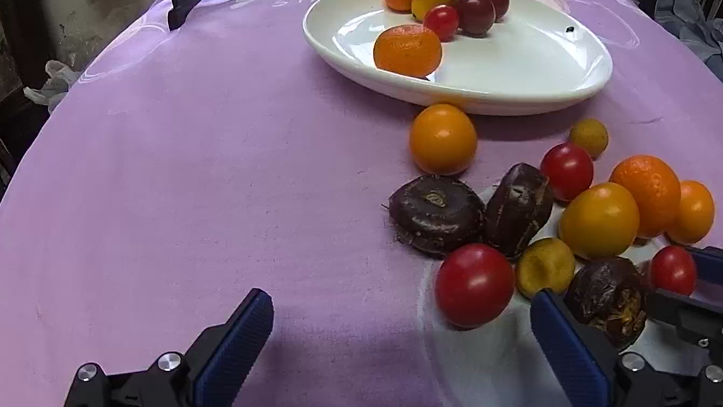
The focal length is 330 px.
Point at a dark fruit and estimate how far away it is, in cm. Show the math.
Position in the image: (437, 213)
Endpoints: (397, 231), (477, 196)
Apparent size = √((477 − 397)² + (231 − 196)²) = 87 px
Actual size ≈ 3.9 cm
Depth = focal length × actual size ÷ apparent size = 330 × 3.9 ÷ 87 = 14.8 cm
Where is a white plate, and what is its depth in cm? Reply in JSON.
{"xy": [529, 67], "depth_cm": 24.1}
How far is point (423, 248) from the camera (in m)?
0.137
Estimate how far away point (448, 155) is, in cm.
15.8
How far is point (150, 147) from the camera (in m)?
0.183
